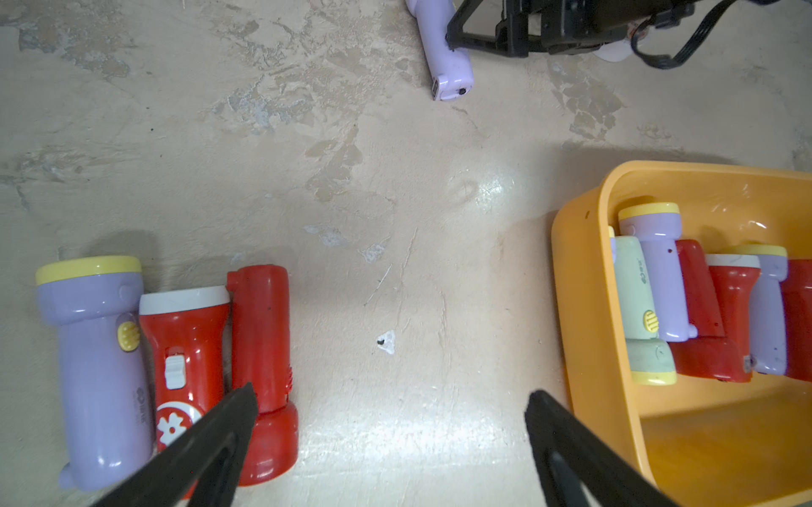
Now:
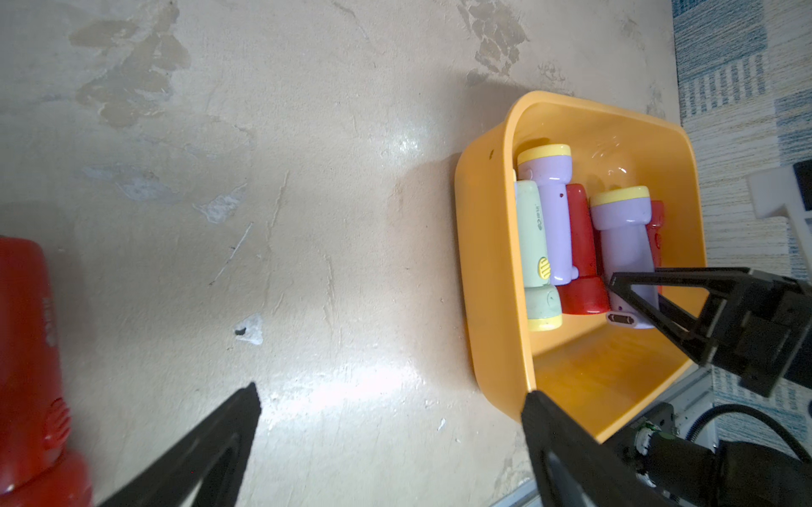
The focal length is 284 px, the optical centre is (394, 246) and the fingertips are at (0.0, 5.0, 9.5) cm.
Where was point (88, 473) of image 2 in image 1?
[297, 417]
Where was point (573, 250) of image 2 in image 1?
[689, 307]
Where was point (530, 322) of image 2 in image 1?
[634, 374]
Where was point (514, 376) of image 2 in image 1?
[618, 430]
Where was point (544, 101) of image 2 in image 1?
[642, 169]
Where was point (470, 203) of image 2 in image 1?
[568, 255]
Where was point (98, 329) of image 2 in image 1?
[303, 326]
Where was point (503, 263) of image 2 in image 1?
[601, 311]
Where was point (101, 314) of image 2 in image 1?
[305, 317]
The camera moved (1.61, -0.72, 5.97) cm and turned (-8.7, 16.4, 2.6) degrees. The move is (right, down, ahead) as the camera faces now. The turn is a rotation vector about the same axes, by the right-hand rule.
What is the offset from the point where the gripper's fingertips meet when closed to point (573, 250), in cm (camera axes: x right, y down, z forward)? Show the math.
Same point in image 1: (689, 307)
Lens distortion: small
With the camera's turn undone = (689, 307) rotated by (8.7, -16.4, -2.6) degrees = (554, 246)
Parallax in x = 554 - 573 = -19 px
Pixels from centre = 554 - 394 = 160 px
Depth = (focal length * move right - pixels from centre * move ahead) / parallax = (284 * 1.61 - 160 * 5.97) / (-19) = (457.24 - 955.2) / (-19) = -497.96 / (-19) = 26.2 cm
Right of the camera = (x - centre x) * depth / focal length = (573 - 394) * 26.2 / 284 = 16.5 cm
Down from the camera = (y - centre y) * depth / focal length = (250 - 246) * 26.2 / 284 = 0.4 cm
Offset = (right, down, depth) - fingertips = (16.5, 0.4, 26.2) - (0.0, 5.0, 9.5) = (16.5, -4.6, 16.7) cm
Between the fingers? no
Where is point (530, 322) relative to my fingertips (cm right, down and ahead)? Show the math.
Same point in image 1: (634, 374)
Lens distortion: small, but non-square pixels can throw off triangulation
Estimated depth ≈ 23.6 cm
Right of the camera ≈ 11.3 cm
Down from the camera ≈ 5.9 cm
Offset = (right, down, depth) - fingertips = (11.3, 5.9, 23.6) - (0.0, 5.0, 9.5) = (11.3, 0.9, 14.1) cm
Between the fingers? no
